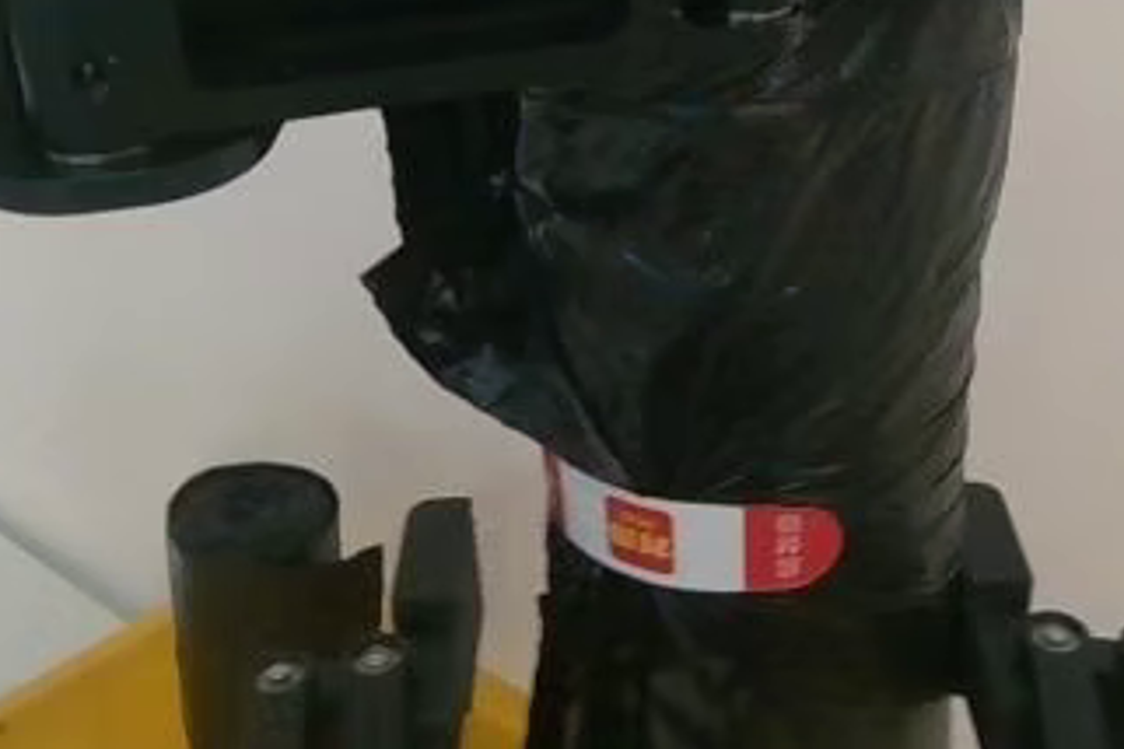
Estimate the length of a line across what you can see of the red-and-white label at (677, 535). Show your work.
Real span ≈ 2.9 cm
Edges: (559, 514), (835, 565)
Span in pixels = sqrt((835 - 559)^2 + (565 - 514)^2) = 281 px
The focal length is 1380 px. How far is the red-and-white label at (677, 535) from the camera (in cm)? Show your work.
Distance from the camera = focal length * real span / span in pixels = 1380 * 2.9 / 281 = 14.2 cm
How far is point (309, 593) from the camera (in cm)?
35.8
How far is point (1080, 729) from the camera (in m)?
0.123
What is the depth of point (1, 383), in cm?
60.5
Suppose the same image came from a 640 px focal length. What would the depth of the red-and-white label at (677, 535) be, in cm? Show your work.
Distance from the camera = focal length * real span / span in pixels = 640 * 2.9 / 281 = 6.6 cm
